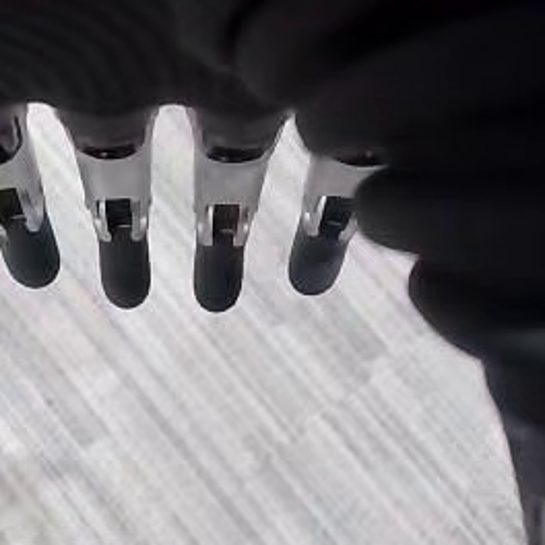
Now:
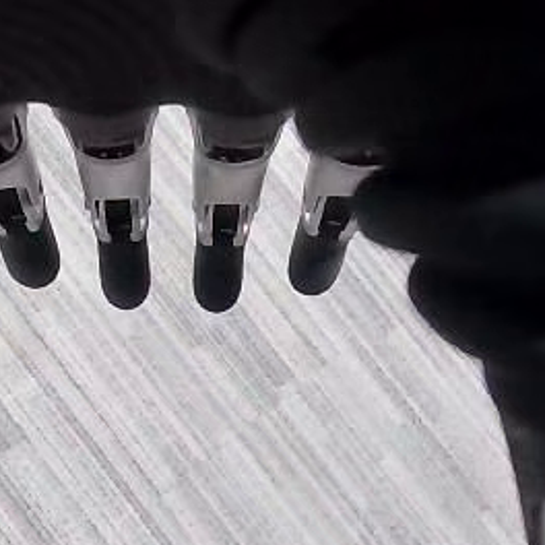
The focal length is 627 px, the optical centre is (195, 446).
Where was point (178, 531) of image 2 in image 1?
[262, 519]
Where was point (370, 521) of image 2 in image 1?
[472, 501]
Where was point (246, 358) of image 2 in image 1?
[333, 333]
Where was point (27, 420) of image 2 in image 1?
[109, 413]
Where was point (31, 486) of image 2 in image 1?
[115, 478]
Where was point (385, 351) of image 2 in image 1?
hidden
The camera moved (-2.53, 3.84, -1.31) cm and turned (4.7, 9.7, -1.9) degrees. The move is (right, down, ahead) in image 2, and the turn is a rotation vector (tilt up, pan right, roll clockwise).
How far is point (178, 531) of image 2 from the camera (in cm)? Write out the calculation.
In image 1: (262, 519)
Lens distortion: small
With the camera's turn undone = (262, 519) rotated by (-4.7, -9.7, 1.9) degrees = (152, 572)
Shift in y = 572 - 531 = 41 px
Pixels from centre = 572 - 446 = 126 px
Depth = (focal length × move down - pixels from centre × move ahead) / shift = (627 × 3.84 - 126 × (-1.31)) / 41 = (2407.68 - (-165.06)) / 41 = 2572.74 / 41 = 62.7 cm
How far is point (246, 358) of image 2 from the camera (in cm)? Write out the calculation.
In image 1: (333, 333)
Lens distortion: small
With the camera's turn undone = (333, 333) rotated by (-4.7, -9.7, 1.9) degrees = (226, 390)
Shift in y = 390 - 358 = 32 px
Pixels from centre = 390 - 446 = -56 px
Depth = (focal length × move down - pixels from centre × move ahead) / shift = (627 × 3.84 - (-56) × (-1.31)) / 32 = (2407.68 - 73.36) / 32 = 2334.32 / 32 = 72.9 cm
